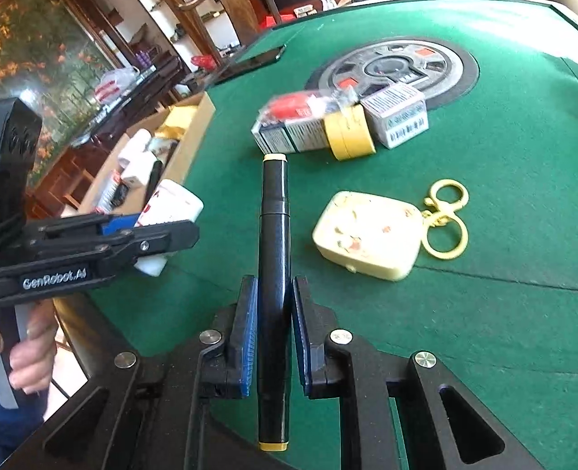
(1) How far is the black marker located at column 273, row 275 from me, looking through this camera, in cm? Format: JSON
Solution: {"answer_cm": 11.8}
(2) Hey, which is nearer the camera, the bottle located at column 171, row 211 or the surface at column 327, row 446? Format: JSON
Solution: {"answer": "surface at column 327, row 446"}
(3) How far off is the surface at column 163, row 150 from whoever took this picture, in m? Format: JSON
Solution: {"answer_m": 0.386}
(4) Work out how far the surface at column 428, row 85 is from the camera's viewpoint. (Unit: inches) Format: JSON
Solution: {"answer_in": 9.4}
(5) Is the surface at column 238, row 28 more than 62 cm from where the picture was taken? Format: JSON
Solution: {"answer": true}
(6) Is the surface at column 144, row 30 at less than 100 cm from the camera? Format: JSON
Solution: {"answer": false}
